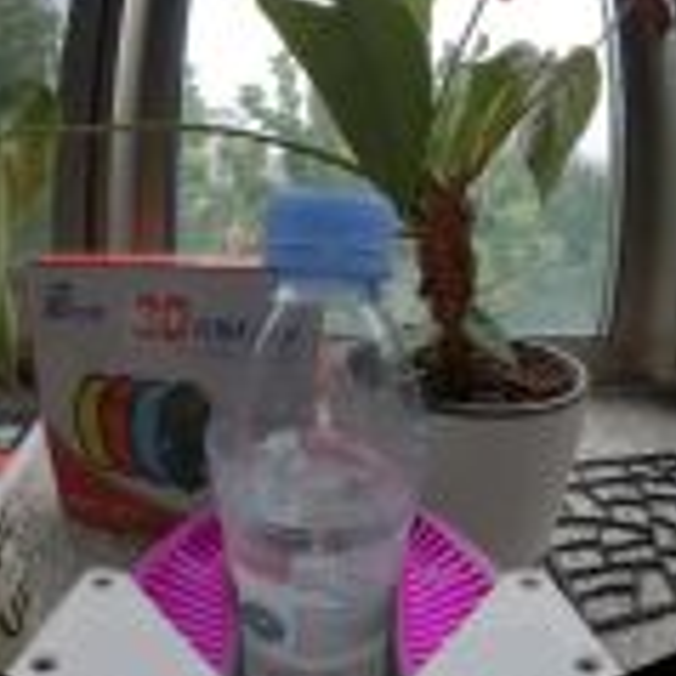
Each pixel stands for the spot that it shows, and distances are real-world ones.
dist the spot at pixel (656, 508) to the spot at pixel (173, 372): 17.2in
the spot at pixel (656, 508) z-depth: 14.9in
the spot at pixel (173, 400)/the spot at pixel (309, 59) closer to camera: the spot at pixel (309, 59)
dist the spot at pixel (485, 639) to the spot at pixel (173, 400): 10.7in
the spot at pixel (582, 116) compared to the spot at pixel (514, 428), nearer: the spot at pixel (514, 428)
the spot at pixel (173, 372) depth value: 12.2in
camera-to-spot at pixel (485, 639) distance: 3.1in
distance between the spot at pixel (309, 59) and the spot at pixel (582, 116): 7.8in
